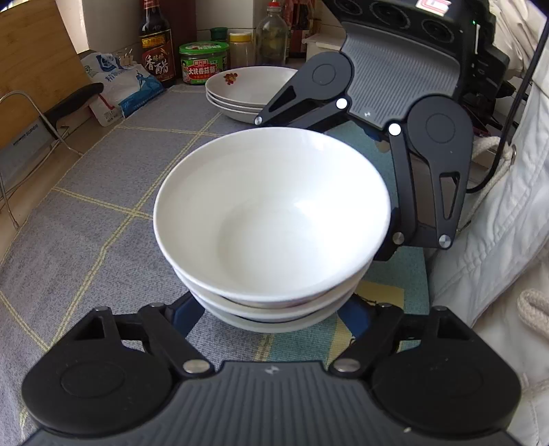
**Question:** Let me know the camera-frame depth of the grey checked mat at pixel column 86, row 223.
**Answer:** Approximately 20.6 cm

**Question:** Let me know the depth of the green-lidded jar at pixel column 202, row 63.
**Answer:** Approximately 40.3 cm

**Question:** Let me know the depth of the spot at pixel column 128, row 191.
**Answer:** Approximately 23.6 cm

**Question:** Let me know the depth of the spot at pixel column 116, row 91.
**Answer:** Approximately 32.8 cm

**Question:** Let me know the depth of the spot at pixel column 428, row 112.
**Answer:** Approximately 11.1 cm

